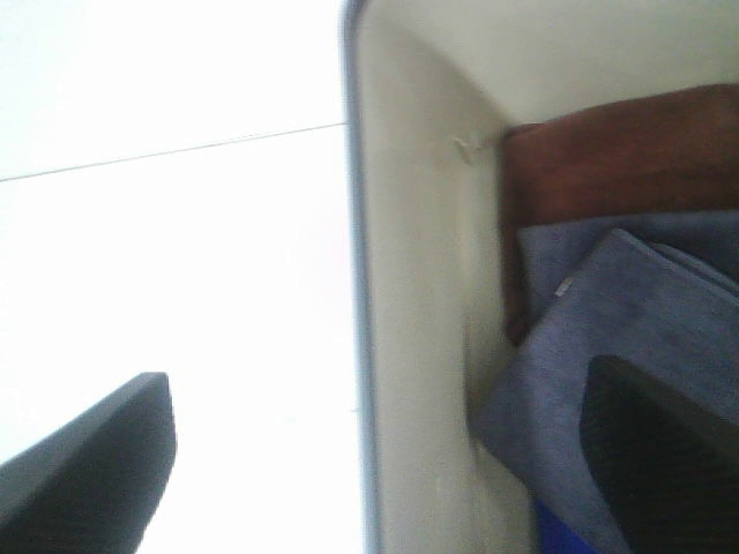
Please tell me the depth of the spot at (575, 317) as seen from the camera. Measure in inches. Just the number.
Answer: 13.5
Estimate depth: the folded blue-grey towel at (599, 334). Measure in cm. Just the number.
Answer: 33.4
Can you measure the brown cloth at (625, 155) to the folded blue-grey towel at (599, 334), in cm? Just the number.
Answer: 12.5
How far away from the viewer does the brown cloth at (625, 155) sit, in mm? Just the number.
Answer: 380
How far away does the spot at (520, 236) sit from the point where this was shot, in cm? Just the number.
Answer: 39.5
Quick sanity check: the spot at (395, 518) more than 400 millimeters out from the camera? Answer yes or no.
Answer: no
